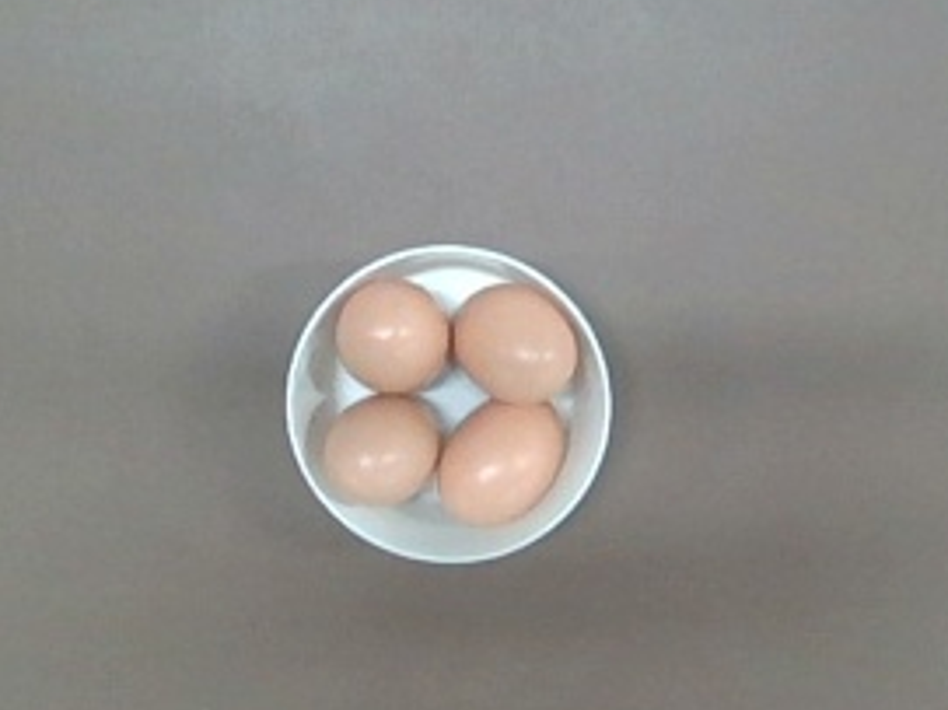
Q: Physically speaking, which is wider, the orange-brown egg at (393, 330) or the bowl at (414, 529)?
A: bowl
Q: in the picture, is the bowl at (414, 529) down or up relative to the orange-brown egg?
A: down
